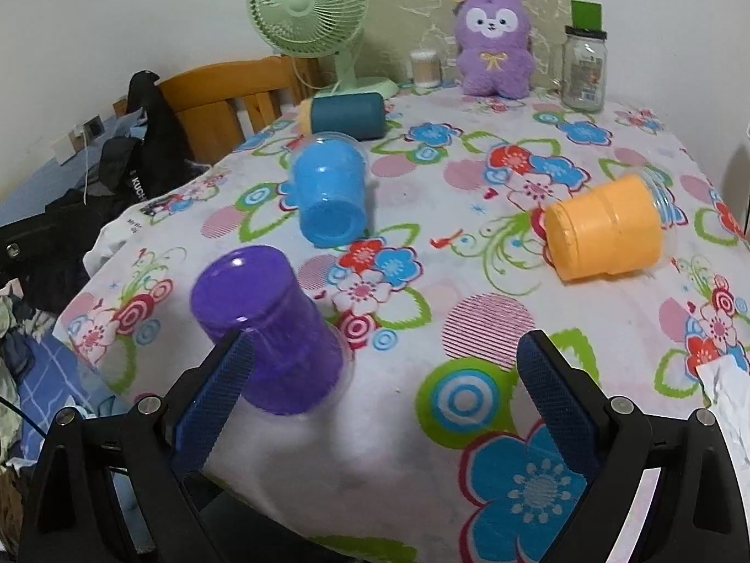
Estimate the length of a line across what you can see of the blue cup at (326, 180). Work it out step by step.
Actual size ≈ 10.0 cm
Opposite edges: (325, 133), (328, 248)
Size in the image = sqrt((328 - 325)^2 + (248 - 133)^2) = 115 px
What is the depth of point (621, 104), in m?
0.488
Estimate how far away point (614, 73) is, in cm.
49.7
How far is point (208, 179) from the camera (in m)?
0.439
